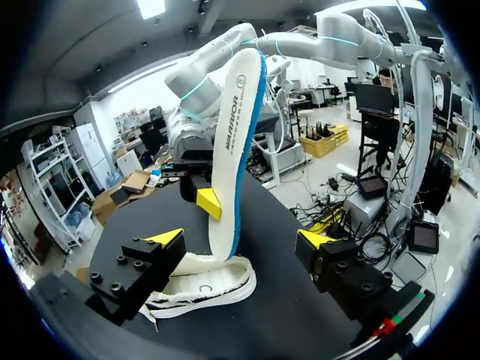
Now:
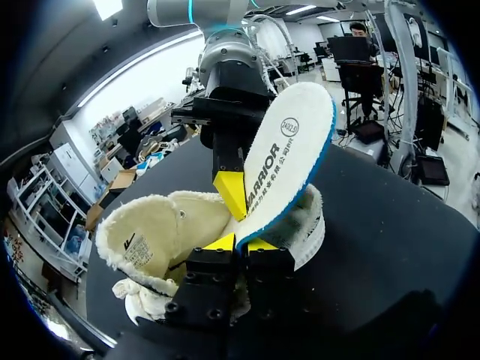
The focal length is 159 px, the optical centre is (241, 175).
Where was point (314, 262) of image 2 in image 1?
[239, 303]
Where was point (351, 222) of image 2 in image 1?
[273, 290]
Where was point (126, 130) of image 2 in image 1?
[149, 128]
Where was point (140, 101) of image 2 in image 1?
[168, 103]
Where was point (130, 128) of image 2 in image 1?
[154, 128]
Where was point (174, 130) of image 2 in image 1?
hidden
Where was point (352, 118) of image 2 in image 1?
[364, 166]
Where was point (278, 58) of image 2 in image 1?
[309, 87]
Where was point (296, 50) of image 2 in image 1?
[327, 82]
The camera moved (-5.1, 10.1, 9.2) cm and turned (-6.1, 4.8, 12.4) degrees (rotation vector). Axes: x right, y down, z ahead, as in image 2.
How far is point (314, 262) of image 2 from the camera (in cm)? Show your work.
In image 1: (239, 303)
Lens distortion: too large to triangulate
Depth by eye ≈ 13.0 cm
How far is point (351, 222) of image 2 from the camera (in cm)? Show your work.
In image 1: (273, 290)
Lens distortion: too large to triangulate
Depth by eye ≈ 14.1 cm
